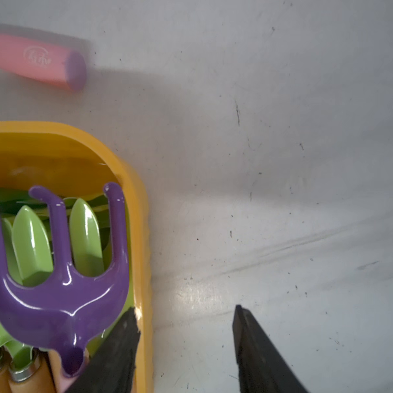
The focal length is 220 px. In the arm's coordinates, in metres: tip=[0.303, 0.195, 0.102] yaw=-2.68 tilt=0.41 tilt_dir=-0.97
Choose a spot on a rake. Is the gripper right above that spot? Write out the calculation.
Rake: at (57, 299)
Going straight down, the gripper lands at: (196, 256)
Error right in the picture ≈ -0.067 m
Error up in the picture ≈ 0.001 m
Picture right, in the arm's axes = (cos(yaw), sin(yaw)) = (cos(-2.68), sin(-2.68)) = (-0.895, -0.445)
Picture up, in the arm's axes = (-sin(yaw), cos(yaw)) = (0.445, -0.895)
Move = error right × picture right + error up × picture up = -0.067 × (-0.895, -0.445) + 0.001 × (0.445, -0.895) = (0.060, 0.029) m
Goal = tip + move = (0.303, 0.195) + (0.060, 0.029) = (0.363, 0.224) m
Length of the move = √(0.060² + 0.029²) = 0.067 m
Lined up (within 0.02 m)? 0.067 ≥ 0.02, so no
